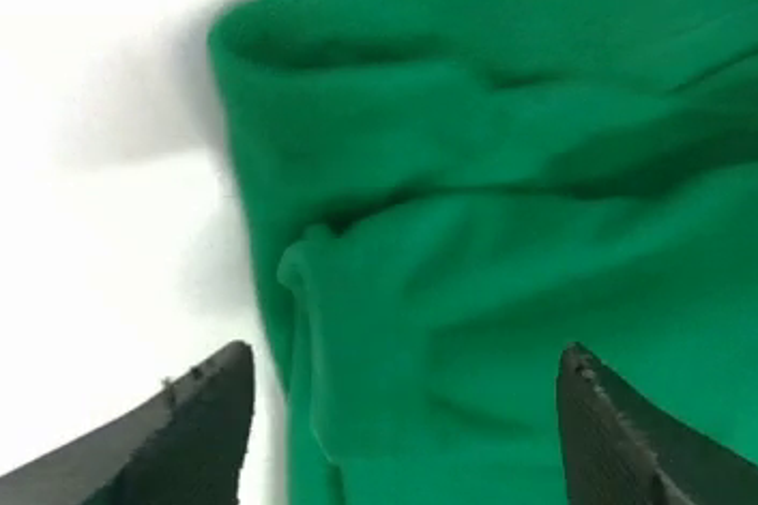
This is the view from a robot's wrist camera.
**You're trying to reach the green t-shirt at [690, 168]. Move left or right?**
right

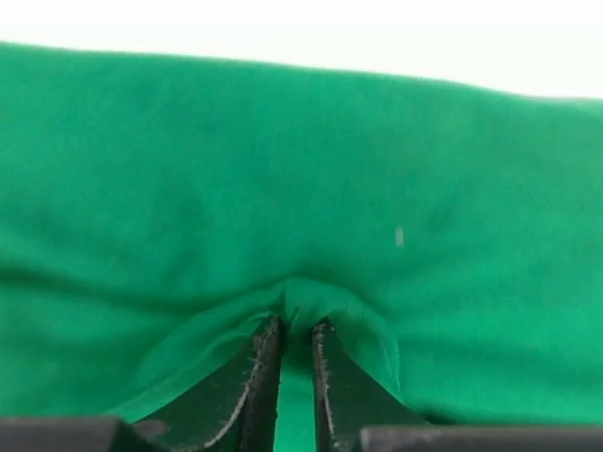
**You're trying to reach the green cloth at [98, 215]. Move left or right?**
left

